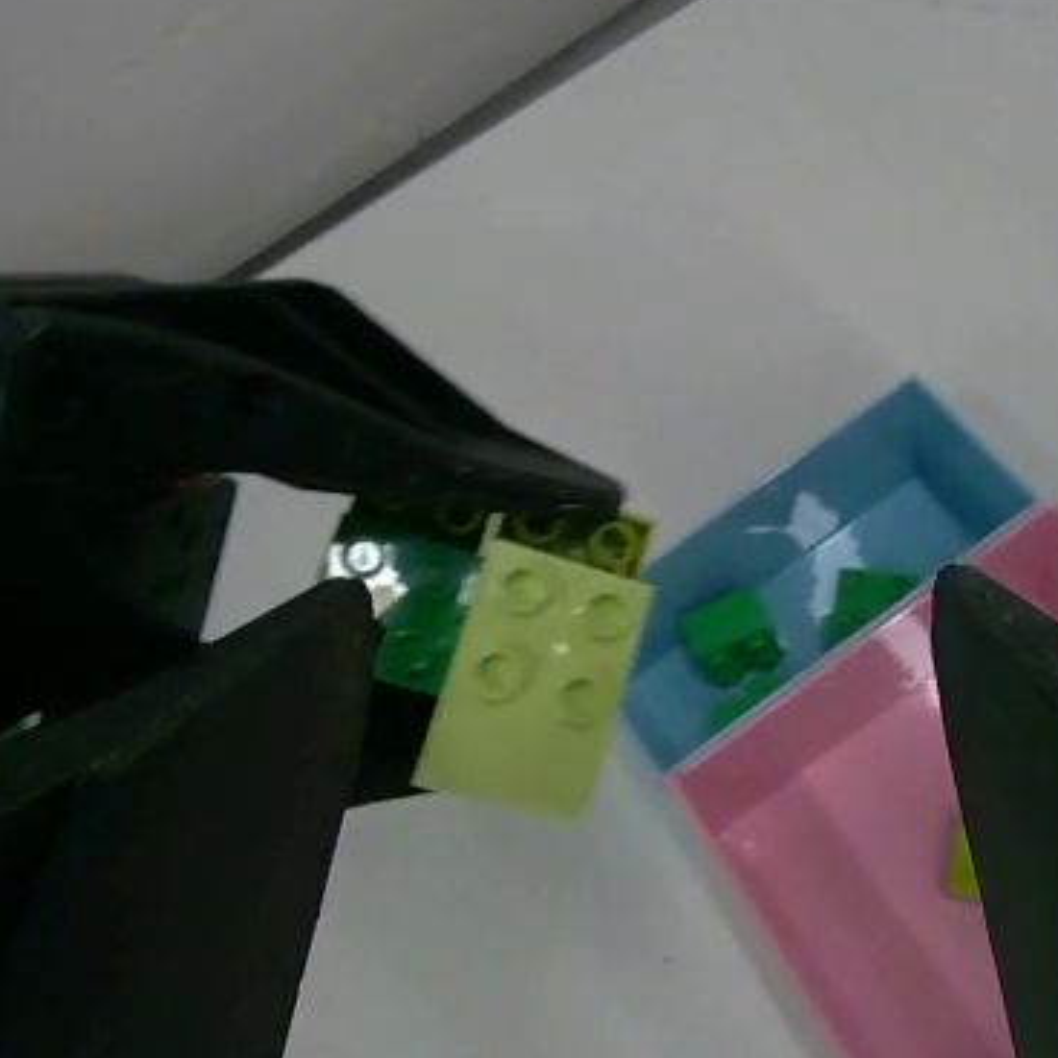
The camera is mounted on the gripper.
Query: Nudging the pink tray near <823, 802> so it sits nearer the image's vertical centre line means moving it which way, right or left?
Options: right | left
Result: left
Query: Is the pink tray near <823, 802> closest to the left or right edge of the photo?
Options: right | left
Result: right
